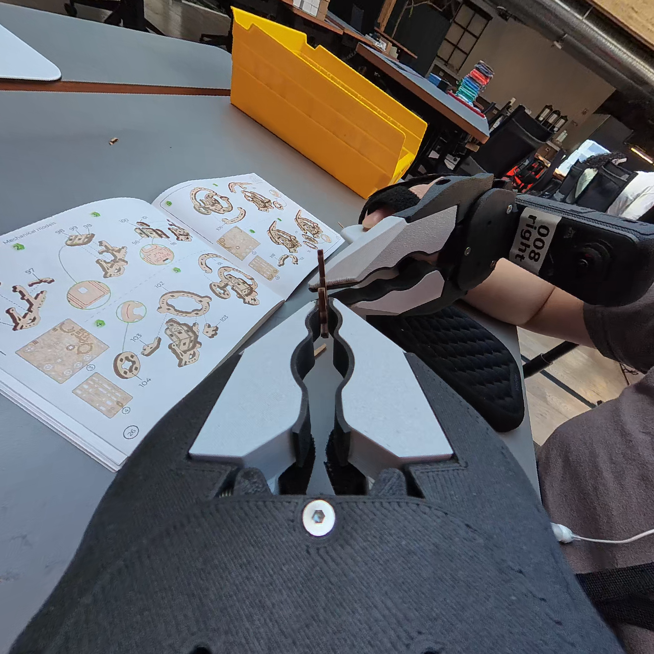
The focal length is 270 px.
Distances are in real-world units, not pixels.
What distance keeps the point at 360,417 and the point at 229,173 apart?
1.104 feet

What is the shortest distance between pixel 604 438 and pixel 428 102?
1549mm

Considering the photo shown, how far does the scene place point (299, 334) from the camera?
10.5 cm

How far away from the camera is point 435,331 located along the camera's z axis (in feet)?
0.92

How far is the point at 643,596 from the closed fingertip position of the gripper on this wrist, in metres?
0.27

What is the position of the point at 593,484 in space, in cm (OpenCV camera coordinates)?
(22.6, 13.4, 23.3)

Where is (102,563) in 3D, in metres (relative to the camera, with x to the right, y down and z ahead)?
(-0.039, 0.041, 0.048)

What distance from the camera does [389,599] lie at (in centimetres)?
4.1

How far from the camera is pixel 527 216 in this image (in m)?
0.19

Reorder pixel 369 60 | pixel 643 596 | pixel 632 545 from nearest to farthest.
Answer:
pixel 643 596 < pixel 632 545 < pixel 369 60

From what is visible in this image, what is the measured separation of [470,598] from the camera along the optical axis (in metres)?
0.04

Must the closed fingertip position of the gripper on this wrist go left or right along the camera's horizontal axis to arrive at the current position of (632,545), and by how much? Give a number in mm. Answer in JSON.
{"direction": "right", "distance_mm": 215}

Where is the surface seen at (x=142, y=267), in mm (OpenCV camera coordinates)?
(-120, -39, 179)

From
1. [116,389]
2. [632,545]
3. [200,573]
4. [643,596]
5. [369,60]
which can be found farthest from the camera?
[369,60]

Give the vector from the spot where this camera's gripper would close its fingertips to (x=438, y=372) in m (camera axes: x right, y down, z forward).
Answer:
(0.100, 0.054, 0.090)

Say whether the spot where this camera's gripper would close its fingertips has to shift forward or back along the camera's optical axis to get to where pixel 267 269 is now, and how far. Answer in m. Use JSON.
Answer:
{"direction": "forward", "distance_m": 0.088}

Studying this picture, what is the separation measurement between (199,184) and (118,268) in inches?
5.19

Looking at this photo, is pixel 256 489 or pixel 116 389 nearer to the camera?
pixel 256 489

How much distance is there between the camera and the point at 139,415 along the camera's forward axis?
0.14 meters

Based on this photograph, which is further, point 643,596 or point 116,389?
point 643,596

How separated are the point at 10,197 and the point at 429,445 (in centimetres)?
28.7

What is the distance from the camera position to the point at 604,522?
21.3 centimetres

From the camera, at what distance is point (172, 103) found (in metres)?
0.35

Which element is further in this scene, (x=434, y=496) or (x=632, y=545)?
(x=632, y=545)

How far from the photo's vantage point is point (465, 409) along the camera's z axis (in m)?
0.07

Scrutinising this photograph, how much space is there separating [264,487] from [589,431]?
0.34 metres

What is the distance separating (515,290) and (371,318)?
220 millimetres
